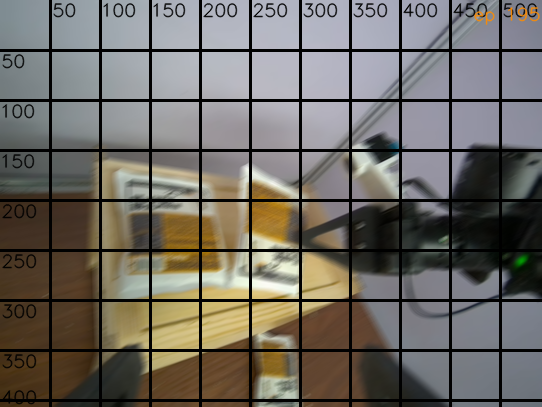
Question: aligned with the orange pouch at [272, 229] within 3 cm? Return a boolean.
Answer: False

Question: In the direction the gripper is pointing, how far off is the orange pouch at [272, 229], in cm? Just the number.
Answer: 15.1

